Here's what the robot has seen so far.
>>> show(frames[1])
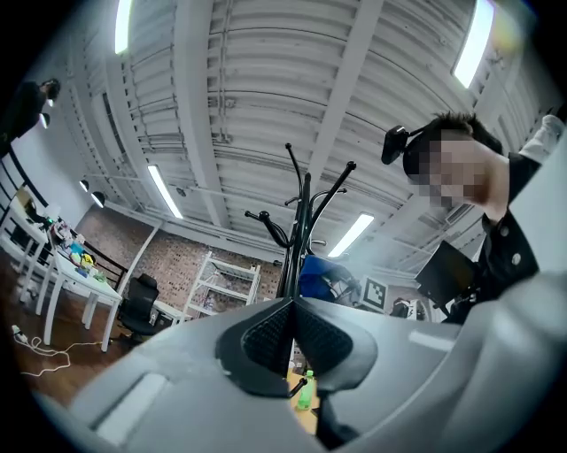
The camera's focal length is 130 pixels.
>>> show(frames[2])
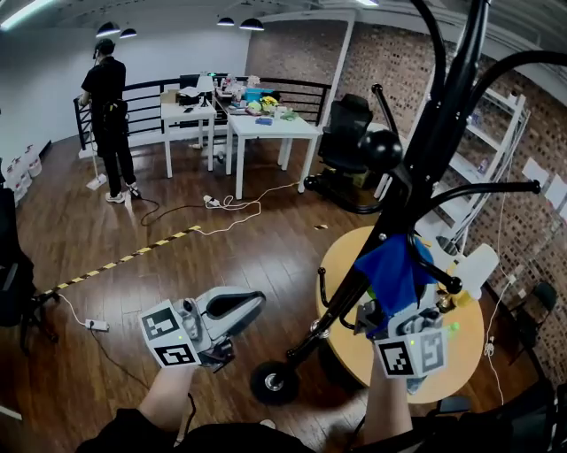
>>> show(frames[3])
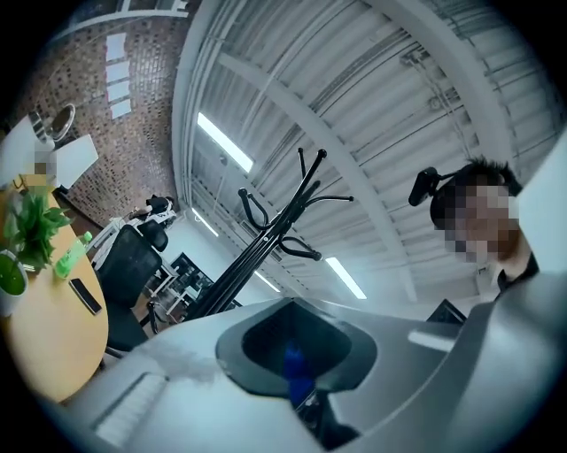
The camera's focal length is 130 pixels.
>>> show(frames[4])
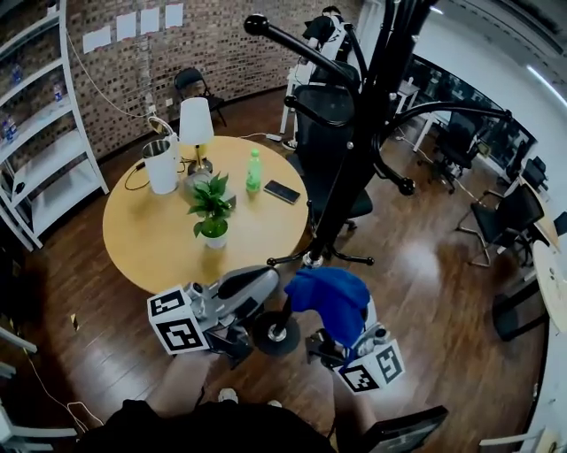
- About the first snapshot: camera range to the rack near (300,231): 34 cm
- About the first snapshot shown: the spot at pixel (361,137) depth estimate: 128 cm
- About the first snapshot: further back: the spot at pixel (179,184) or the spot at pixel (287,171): the spot at pixel (179,184)
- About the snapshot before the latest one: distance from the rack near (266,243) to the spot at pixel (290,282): 428 cm
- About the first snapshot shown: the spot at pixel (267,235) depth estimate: 335 cm
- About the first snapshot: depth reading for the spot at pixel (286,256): 32 cm
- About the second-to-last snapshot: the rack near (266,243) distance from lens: 32 cm
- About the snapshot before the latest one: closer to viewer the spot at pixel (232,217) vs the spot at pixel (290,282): the spot at pixel (232,217)
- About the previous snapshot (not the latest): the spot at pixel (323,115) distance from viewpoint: 125 cm
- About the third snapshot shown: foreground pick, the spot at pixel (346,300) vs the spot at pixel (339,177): the spot at pixel (339,177)
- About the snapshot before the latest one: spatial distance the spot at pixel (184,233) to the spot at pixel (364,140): 576 cm
